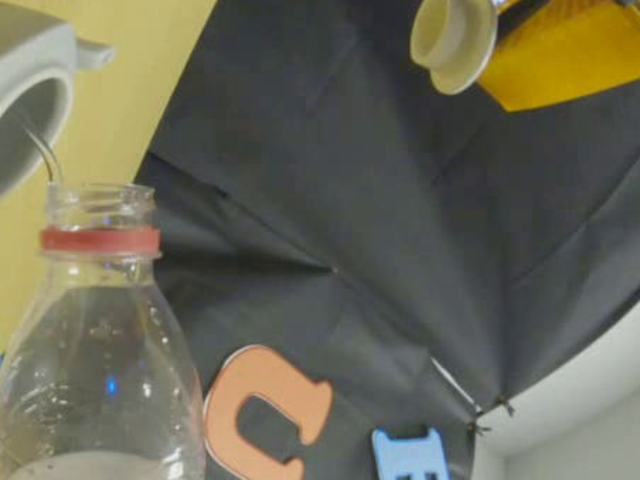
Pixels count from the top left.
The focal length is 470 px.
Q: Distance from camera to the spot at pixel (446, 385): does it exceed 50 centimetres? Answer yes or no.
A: Yes
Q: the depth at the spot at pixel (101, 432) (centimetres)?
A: 8.5 centimetres
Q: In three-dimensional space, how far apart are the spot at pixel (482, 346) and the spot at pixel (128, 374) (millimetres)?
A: 1071 millimetres
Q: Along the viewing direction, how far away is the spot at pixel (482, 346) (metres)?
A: 1.043 metres
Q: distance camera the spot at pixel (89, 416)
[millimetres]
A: 85 millimetres
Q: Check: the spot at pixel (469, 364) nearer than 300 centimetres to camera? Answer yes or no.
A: Yes
